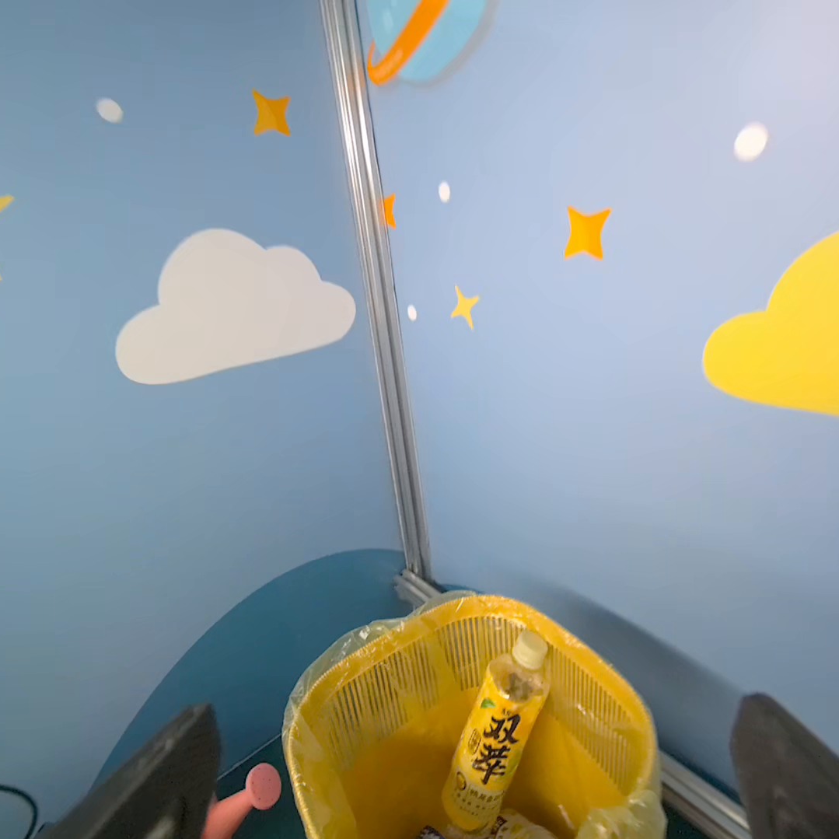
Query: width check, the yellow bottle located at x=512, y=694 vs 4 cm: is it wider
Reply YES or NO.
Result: YES
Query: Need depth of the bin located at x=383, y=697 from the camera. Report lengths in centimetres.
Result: roughly 49.0 cm
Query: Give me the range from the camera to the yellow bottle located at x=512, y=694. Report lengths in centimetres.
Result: roughly 48.4 cm
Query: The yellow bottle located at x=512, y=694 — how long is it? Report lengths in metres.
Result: roughly 0.206 m
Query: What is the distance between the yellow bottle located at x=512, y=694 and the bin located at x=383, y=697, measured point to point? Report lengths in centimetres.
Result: roughly 12.0 cm
